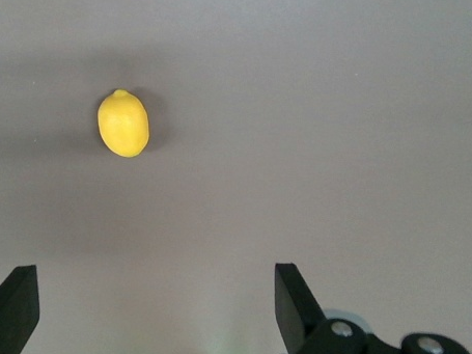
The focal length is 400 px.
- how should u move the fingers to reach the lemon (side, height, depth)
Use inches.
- Left: 2.5 in, then up: 1.3 in, then forward: 13.7 in.
